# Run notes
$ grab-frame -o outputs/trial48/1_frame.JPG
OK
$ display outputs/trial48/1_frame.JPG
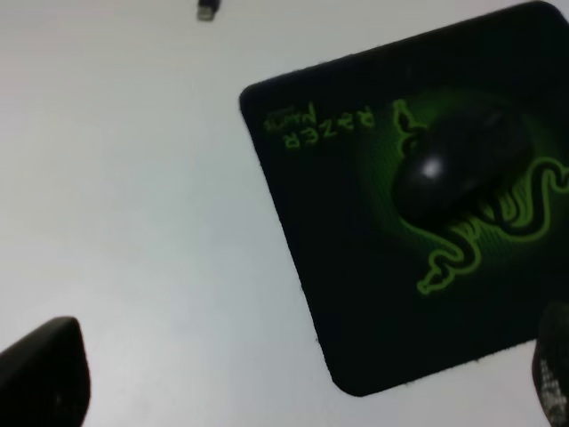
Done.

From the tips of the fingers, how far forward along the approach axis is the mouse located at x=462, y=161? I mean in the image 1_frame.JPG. Something like 0.232 m.
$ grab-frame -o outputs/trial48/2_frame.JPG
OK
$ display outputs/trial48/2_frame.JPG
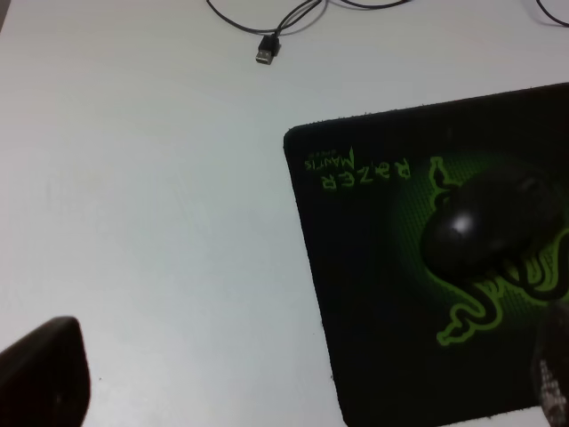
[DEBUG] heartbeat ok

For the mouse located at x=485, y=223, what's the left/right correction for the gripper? From here, 0.126 m to the right.
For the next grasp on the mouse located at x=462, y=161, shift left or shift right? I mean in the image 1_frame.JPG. Hmm, right.
